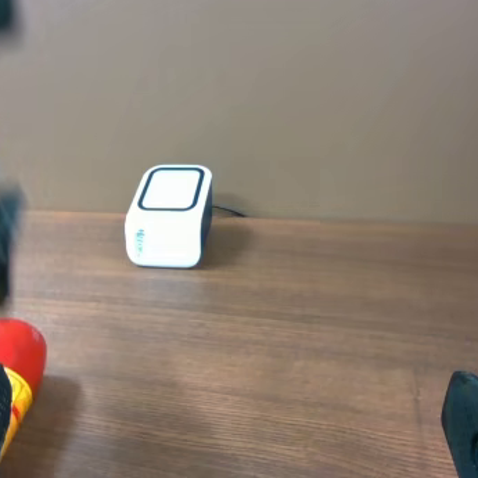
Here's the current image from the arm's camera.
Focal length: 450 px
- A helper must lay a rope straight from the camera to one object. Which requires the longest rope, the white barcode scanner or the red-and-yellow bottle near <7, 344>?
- The white barcode scanner.
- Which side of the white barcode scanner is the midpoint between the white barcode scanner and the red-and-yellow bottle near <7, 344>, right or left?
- Left.
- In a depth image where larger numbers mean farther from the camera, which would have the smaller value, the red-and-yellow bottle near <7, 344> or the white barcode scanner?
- The red-and-yellow bottle.
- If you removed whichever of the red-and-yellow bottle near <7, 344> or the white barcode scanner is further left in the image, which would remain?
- The white barcode scanner.
